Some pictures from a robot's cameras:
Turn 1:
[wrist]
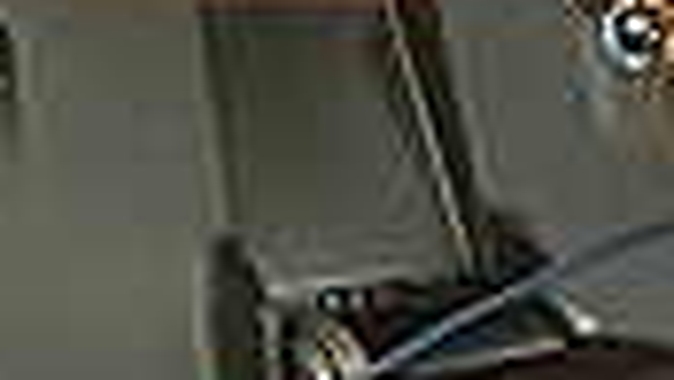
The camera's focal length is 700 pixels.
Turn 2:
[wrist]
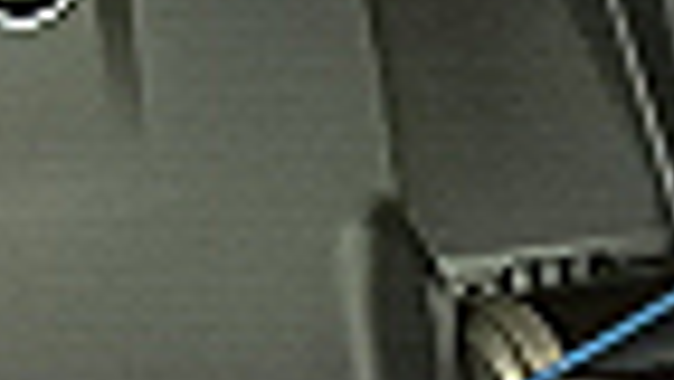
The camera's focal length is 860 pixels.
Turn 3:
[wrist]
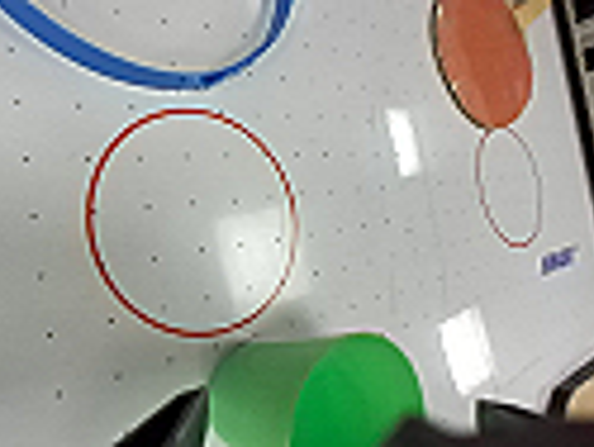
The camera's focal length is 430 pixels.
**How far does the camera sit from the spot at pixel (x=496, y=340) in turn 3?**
406 mm

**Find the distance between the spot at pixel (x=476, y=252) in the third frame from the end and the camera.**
542 mm

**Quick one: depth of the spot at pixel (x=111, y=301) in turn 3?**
200 mm

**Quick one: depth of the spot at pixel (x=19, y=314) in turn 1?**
371 mm

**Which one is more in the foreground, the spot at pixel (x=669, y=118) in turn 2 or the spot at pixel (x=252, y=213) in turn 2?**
the spot at pixel (x=252, y=213) in turn 2

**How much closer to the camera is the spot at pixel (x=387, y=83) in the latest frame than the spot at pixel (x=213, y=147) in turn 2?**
60 mm

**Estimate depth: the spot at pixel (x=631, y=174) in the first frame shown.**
607 mm

